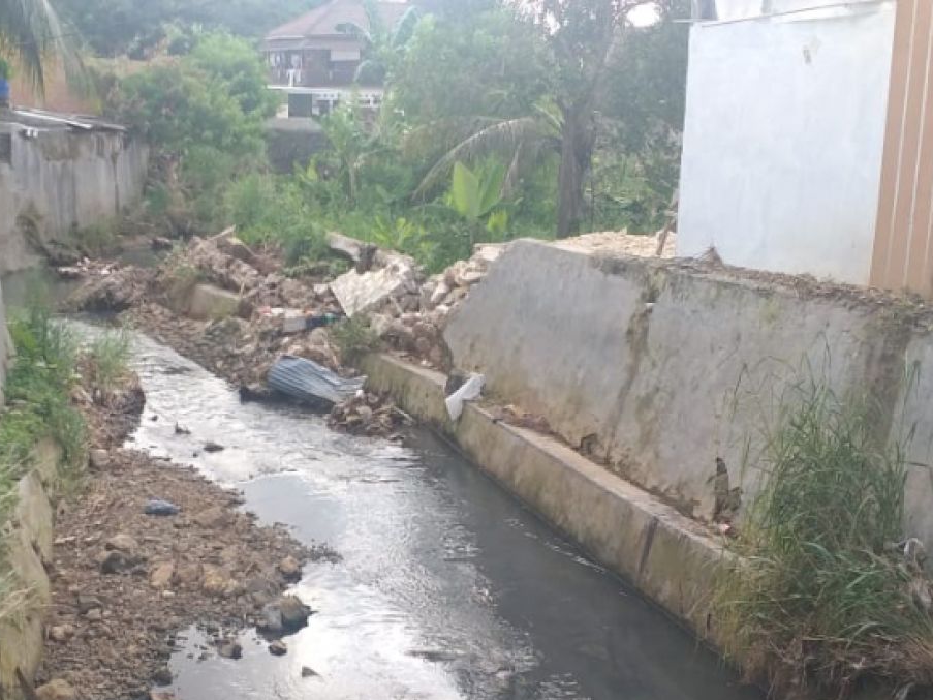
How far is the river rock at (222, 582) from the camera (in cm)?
711.3
